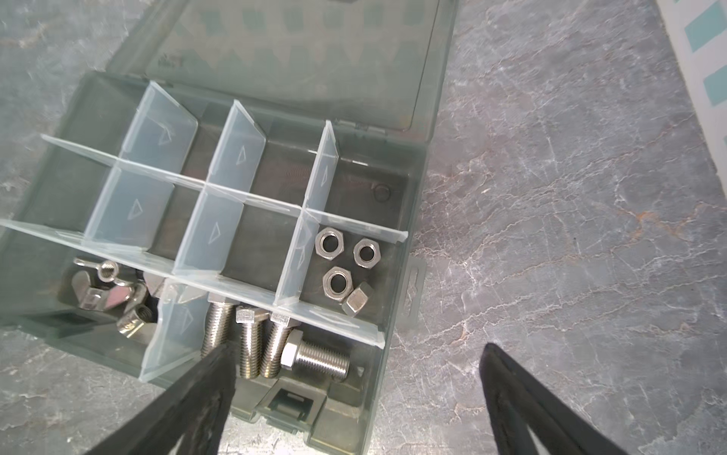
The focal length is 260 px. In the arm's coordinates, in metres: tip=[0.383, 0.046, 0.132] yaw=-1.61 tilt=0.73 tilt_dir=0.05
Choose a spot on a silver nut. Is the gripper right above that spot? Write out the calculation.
Silver nut: at (331, 286)
Going straight down, the gripper lands at: (362, 333)
Offset right in the image: about -0.028 m
Offset up in the image: about 0.027 m
Image right, in the arm's axes = (cos(yaw), sin(yaw)) = (cos(-1.61), sin(-1.61)) = (-0.039, -0.999)
Image up, in the arm's axes = (-sin(yaw), cos(yaw)) = (0.999, -0.039)
Move = offset right * image right + offset up * image up = -0.028 * (-0.039, -0.999) + 0.027 * (0.999, -0.039) = (0.028, 0.027) m
Goal = tip + move = (0.383, 0.046) + (0.028, 0.027) = (0.411, 0.073) m
Distance to move = sqrt(0.028^2 + 0.027^2) = 0.039 m
Lined up (within 0.02 m)? 0.039 >= 0.02, so no
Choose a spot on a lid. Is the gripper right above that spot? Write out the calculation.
Lid: at (349, 60)
Going straight down, the gripper lands at: (362, 333)
Offset right in the image: about -0.013 m
Offset up in the image: about 0.234 m
Image right, in the arm's axes = (cos(yaw), sin(yaw)) = (cos(-1.61), sin(-1.61)) = (-0.039, -0.999)
Image up, in the arm's axes = (-sin(yaw), cos(yaw)) = (0.999, -0.039)
Move = offset right * image right + offset up * image up = -0.013 * (-0.039, -0.999) + 0.234 * (0.999, -0.039) = (0.234, 0.004) m
Goal = tip + move = (0.383, 0.046) + (0.234, 0.004) = (0.617, 0.050) m
Distance to move = sqrt(0.234^2 + 0.004^2) = 0.234 m
Lined up (within 0.02 m)? 0.234 >= 0.02, so no
